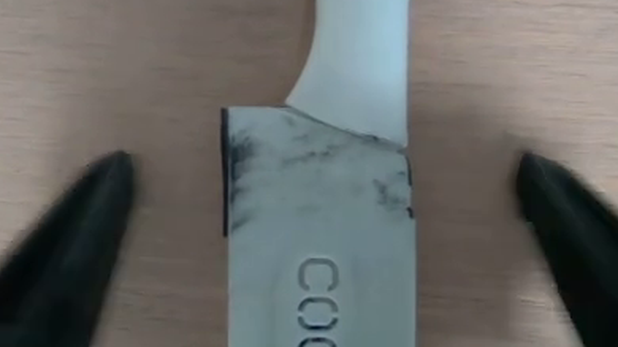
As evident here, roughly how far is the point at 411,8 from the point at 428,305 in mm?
75

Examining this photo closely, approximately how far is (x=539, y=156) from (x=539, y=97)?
1.6 cm

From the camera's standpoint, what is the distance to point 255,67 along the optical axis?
0.429 ft

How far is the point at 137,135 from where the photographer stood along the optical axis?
0.418 feet

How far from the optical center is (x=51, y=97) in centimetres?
12.8

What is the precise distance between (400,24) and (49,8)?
0.09 metres

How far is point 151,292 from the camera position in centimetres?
12.7

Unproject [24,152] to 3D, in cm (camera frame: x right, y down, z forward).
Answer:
(-7.1, -0.5, 12.6)

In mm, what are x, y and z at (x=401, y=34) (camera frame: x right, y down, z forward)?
(22, -34, 127)

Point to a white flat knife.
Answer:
[317,295]

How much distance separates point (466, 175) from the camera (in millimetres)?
130

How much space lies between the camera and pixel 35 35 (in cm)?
12.9

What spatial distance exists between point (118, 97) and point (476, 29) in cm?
9.2

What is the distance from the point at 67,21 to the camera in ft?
0.43

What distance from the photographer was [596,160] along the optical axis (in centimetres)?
13.2
